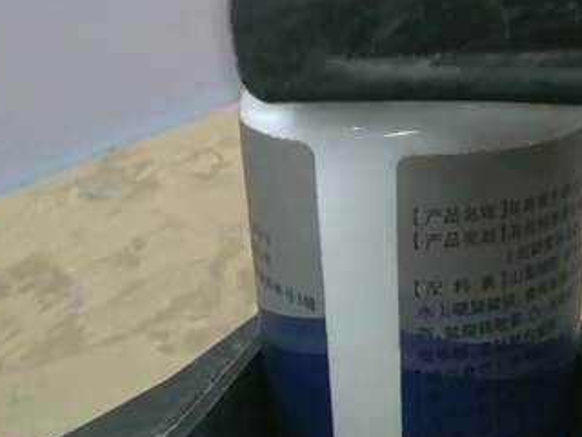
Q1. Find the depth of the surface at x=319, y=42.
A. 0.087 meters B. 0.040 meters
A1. A

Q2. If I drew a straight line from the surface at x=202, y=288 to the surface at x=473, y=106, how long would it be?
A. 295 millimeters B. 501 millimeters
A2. B

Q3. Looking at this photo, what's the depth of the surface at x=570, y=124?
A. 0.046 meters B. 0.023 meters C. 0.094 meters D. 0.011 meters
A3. C

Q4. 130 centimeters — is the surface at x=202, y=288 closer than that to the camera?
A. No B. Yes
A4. B

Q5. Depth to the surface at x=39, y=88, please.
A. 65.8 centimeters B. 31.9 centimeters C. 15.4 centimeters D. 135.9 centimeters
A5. A

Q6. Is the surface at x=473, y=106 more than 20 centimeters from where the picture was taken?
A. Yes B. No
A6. B

